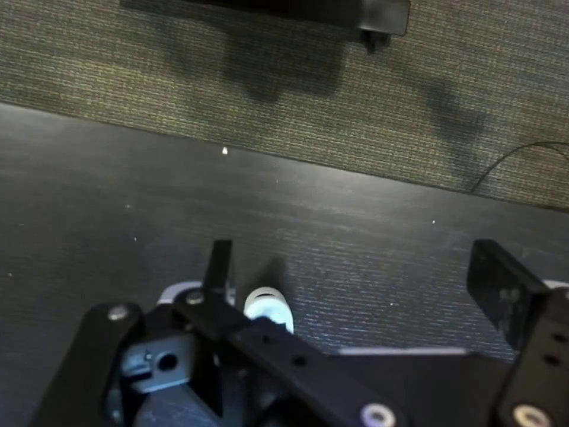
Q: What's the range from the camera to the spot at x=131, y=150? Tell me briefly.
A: Roughly 31.4 cm from the viewpoint.
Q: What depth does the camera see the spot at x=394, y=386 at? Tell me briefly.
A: Around 8.5 cm.
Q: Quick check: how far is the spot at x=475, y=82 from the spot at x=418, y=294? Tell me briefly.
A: My estimate is 88.1 cm.
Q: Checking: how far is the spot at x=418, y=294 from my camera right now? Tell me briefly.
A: Somewhere near 34.8 cm.
